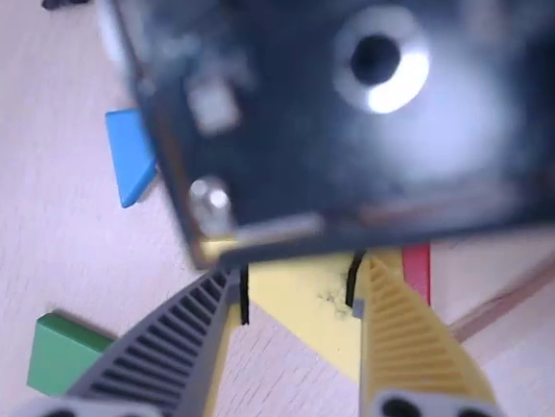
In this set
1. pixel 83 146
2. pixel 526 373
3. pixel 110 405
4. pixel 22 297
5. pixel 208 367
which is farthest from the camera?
pixel 22 297

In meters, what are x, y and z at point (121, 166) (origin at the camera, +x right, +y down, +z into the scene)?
(-0.056, -0.015, 0.156)

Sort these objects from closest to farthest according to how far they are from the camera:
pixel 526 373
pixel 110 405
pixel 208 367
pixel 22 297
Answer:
pixel 110 405 < pixel 208 367 < pixel 526 373 < pixel 22 297

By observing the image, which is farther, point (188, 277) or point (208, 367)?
point (188, 277)

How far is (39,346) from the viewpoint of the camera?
188 mm

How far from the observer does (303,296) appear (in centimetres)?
15.0

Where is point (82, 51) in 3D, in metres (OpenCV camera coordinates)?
(-0.069, -0.055, 0.153)

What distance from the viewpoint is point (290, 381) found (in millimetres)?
163

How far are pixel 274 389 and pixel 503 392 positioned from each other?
79 mm

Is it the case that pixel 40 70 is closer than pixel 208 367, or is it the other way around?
pixel 208 367

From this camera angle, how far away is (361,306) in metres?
0.114

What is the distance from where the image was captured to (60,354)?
186 mm

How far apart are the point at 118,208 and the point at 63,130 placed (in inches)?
1.38

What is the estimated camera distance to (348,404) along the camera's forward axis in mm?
159

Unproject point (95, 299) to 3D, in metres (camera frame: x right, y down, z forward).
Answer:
(-0.074, 0.037, 0.178)

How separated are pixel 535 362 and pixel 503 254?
0.038 metres

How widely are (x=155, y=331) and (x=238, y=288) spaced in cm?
2.7

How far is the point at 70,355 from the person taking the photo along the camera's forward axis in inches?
7.26

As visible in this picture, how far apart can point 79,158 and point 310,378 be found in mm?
119

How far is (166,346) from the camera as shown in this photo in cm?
9.0

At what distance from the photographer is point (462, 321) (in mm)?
143

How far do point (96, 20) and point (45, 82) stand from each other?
30 millimetres

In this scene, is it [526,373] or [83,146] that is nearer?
[526,373]
